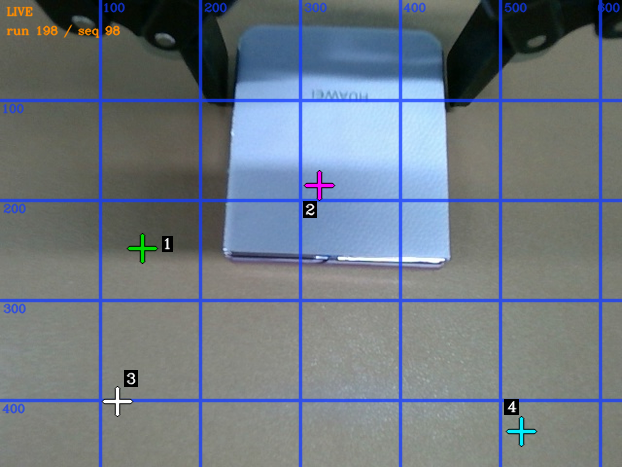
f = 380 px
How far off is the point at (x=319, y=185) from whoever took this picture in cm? Around 12.9 centimeters.
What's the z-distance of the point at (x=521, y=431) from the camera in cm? Around 13.2 centimeters.
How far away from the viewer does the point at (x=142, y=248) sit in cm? Around 13.6 centimeters.
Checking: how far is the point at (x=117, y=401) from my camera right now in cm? Around 12.7 centimeters.
